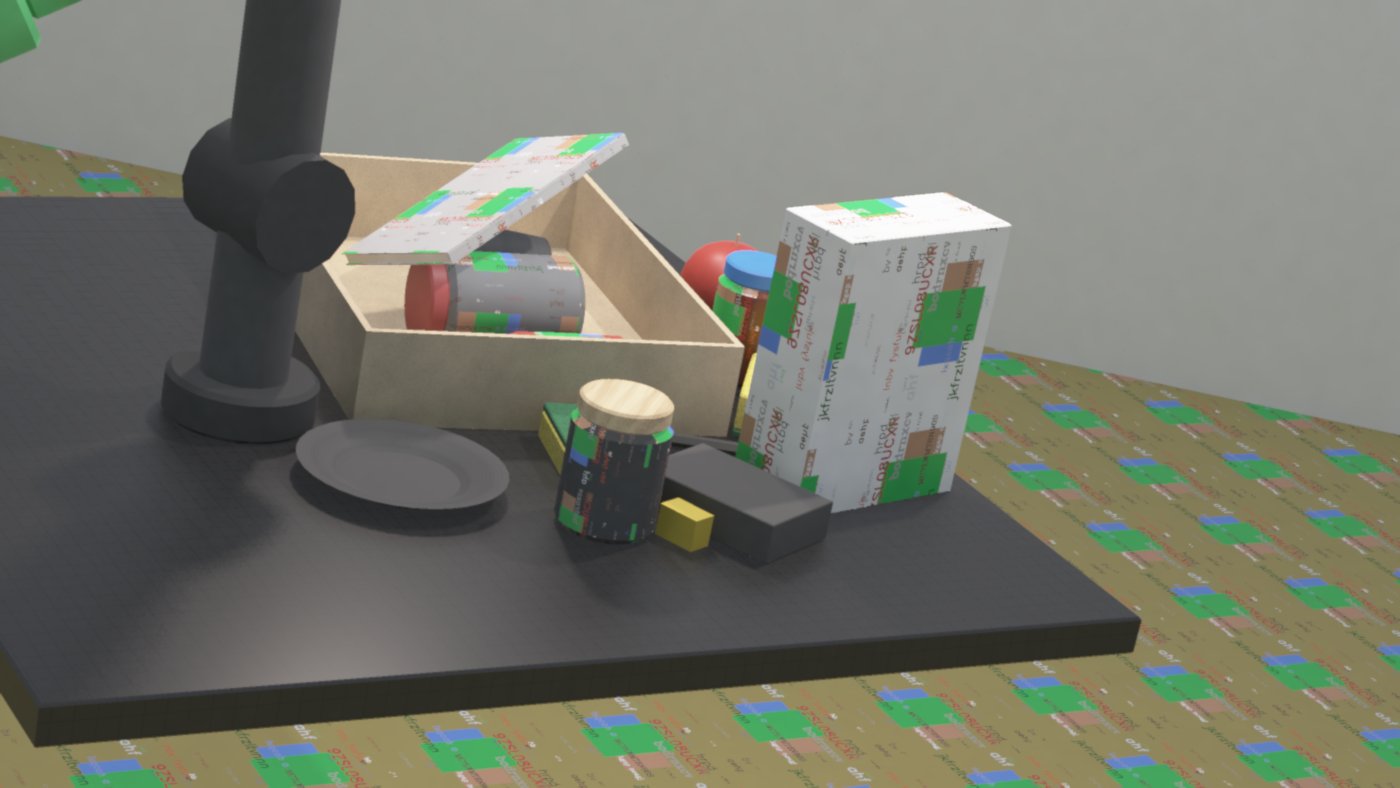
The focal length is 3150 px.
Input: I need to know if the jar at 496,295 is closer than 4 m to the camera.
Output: Yes
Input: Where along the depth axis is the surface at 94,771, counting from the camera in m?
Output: Roughly 3.20 m.
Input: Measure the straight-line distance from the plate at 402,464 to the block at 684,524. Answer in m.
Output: Somewhere around 0.21 m.
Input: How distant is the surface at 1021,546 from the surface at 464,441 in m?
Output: Looks like 0.42 m.
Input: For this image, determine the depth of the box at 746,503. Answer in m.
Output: I'd say 2.24 m.
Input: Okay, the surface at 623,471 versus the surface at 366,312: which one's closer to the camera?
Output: I'd say the surface at 623,471.
